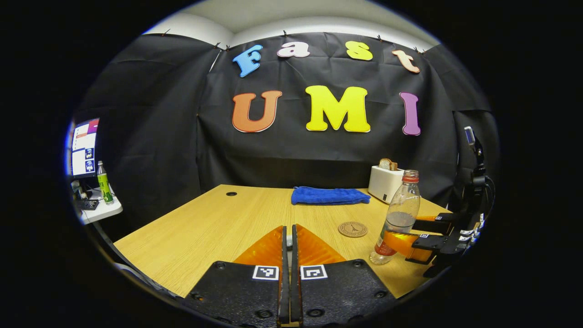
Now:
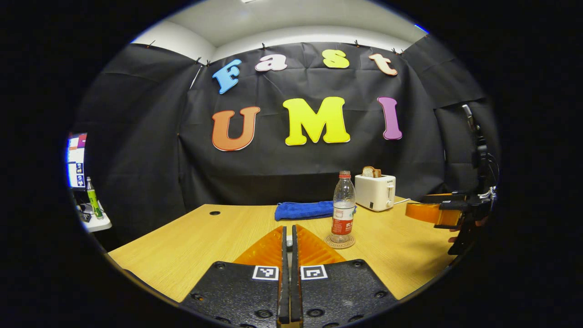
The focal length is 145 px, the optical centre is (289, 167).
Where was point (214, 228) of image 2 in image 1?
[231, 209]
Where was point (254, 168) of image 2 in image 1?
[274, 151]
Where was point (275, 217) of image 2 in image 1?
[291, 201]
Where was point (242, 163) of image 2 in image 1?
[261, 145]
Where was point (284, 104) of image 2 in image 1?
[307, 90]
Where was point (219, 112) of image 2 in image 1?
[240, 94]
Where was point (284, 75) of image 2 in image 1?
[307, 62]
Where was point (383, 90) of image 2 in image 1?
[405, 85]
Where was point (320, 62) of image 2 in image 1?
[343, 52]
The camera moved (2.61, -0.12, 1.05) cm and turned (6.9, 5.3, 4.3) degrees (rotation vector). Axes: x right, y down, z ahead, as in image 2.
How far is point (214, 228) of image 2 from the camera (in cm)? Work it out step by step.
Match in image 1: (231, 209)
Lens distortion: too large to triangulate
Depth by eye ≈ 41.0 cm
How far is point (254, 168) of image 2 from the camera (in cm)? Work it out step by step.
Match in image 1: (274, 151)
Lens distortion: small
Corrected for the turn = (274, 151) rotated by (-6.9, -5.3, -4.3) degrees = (260, 170)
Parallax in x = 260 − 254 = 6 px, too small to triangulate
Depth by eye ≈ 71.4 cm
